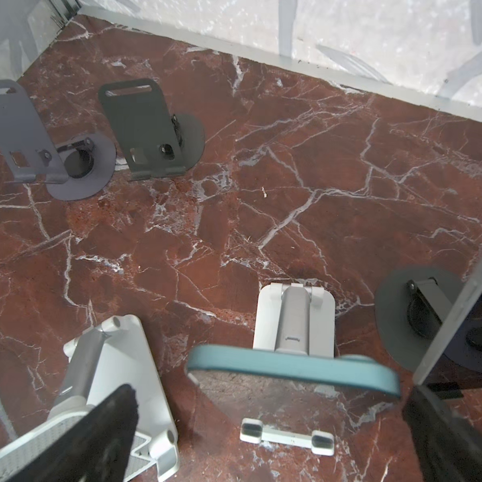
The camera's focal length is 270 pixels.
Input: Fingertips to the grey round-based stand at (x=395, y=317), what's the distance?
[a] 4.8 centimeters
[b] 9.0 centimeters
[c] 17.0 centimeters
Output: c
Input: Tell me whether the white phone stand at (x=293, y=326) is left or right of the end effector.
[a] right
[b] left
Output: a
Input: How far forward, along the gripper's axis, is the white phone stand at (x=293, y=326) from the tips of the jaws?
[a] 43.5 centimeters
[b] 24.3 centimeters
[c] 7.6 centimeters
[d] 13.6 centimeters
Output: c
Input: Test item: indicate whether the empty white stand at (x=117, y=376) is located left or right of the gripper.
[a] left
[b] right
Output: a
Input: Along the approach vector, what's the offset from the TCP to the empty white stand at (x=117, y=376)?
[a] 4.5 centimeters
[b] 9.1 centimeters
Output: b
